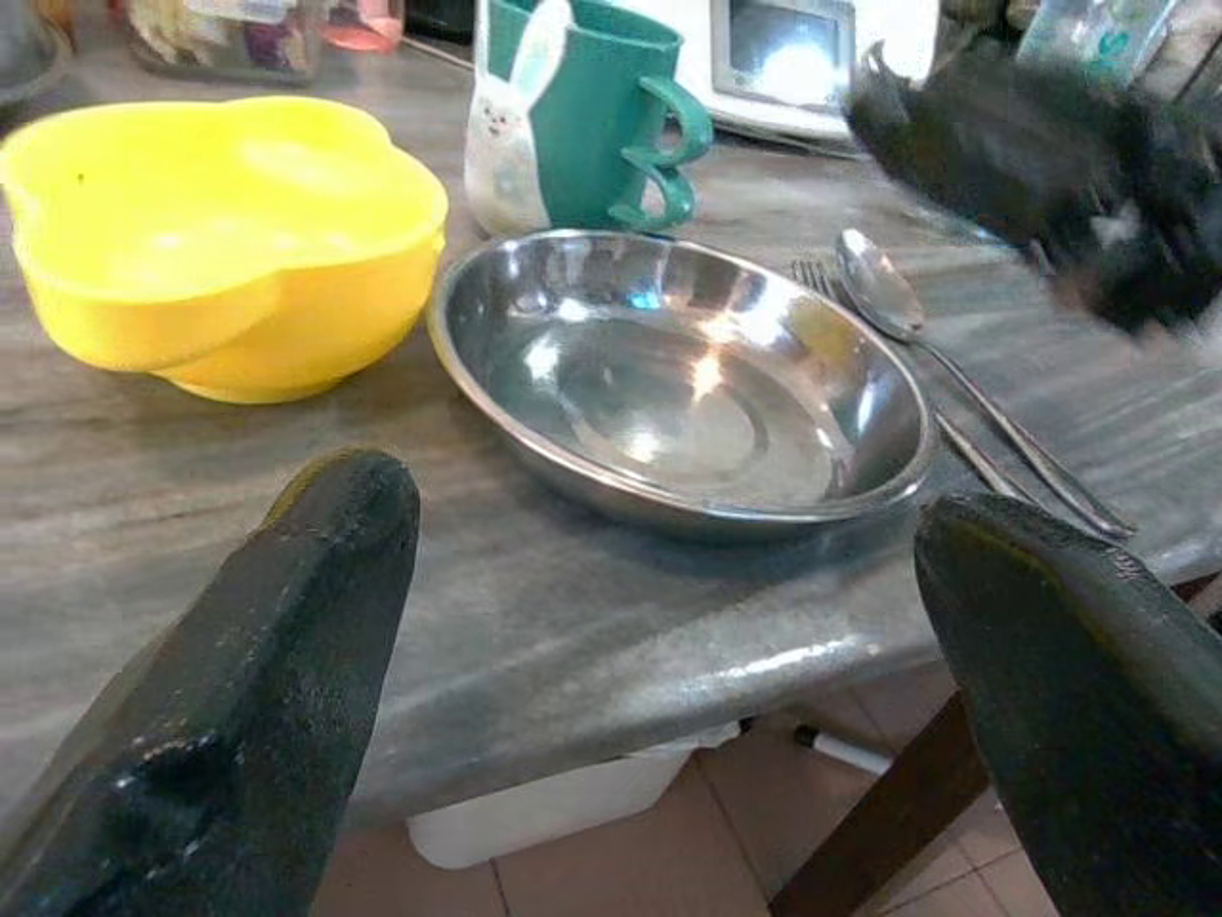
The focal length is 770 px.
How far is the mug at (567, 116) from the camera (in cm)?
30.5
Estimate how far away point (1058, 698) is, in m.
0.073
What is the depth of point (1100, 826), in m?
0.067
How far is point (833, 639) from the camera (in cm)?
20.7
